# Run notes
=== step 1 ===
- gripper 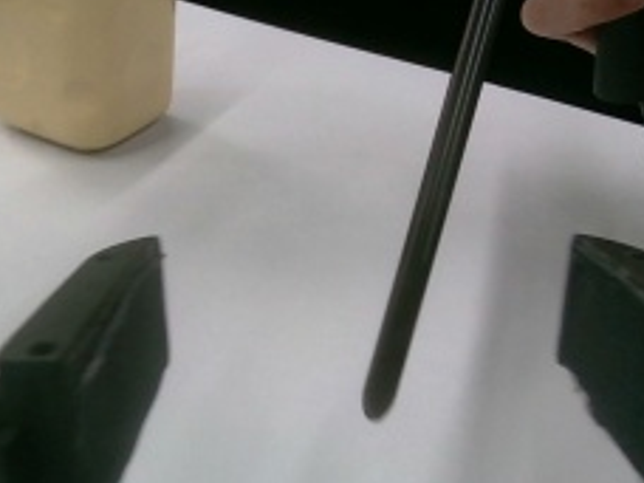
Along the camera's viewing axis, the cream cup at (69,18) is 27.6 centimetres out.
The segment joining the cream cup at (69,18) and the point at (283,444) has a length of 21.2 centimetres.
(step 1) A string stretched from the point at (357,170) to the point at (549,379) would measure 16.5 centimetres.
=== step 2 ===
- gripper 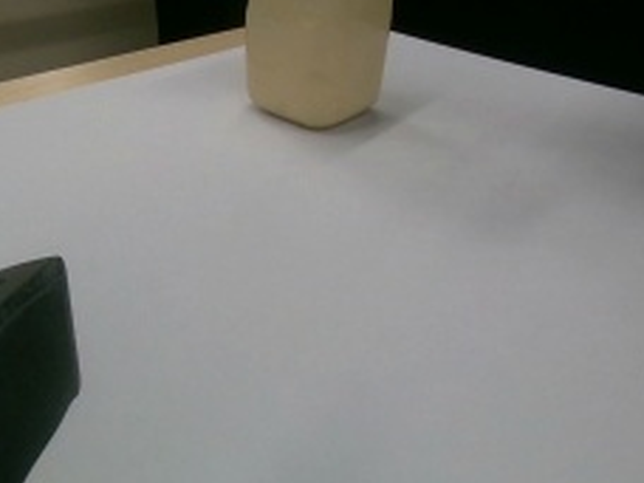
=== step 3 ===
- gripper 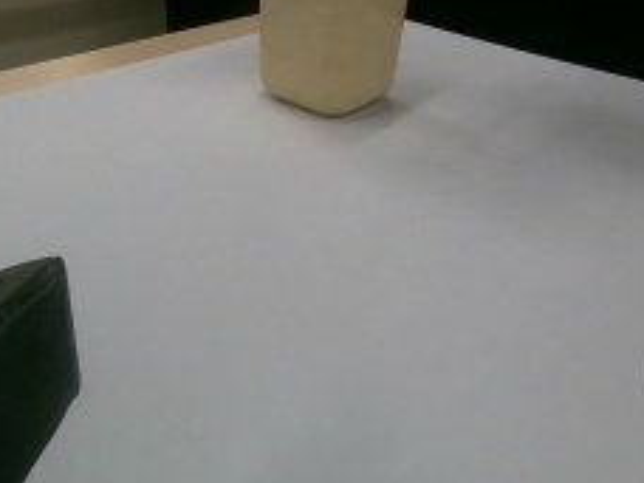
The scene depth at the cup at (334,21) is 38.7 centimetres.
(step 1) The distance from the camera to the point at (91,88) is 29.9 centimetres.
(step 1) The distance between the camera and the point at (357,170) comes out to 35.9 centimetres.
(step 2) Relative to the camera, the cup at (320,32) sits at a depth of 39.1 centimetres.
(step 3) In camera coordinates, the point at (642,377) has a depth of 24.6 centimetres.
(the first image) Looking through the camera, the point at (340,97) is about 44.6 centimetres away.
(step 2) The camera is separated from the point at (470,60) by 61.3 centimetres.
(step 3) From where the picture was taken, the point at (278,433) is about 20.6 centimetres away.
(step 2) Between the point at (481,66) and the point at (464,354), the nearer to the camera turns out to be the point at (464,354).
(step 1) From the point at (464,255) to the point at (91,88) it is 20.3 centimetres.
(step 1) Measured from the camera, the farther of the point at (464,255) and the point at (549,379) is the point at (464,255).
